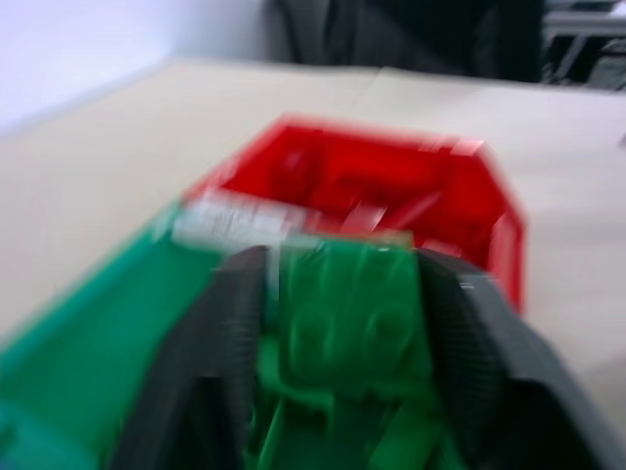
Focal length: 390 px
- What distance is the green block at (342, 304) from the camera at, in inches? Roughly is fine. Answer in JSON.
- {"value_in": 3}
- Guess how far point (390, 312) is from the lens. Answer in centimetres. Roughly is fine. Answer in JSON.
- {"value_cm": 8}
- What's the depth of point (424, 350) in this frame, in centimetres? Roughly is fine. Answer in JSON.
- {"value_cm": 8}
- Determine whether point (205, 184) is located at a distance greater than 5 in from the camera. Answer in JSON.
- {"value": true}
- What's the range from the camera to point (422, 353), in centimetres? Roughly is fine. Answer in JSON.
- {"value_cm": 8}
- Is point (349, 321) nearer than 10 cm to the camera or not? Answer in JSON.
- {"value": true}
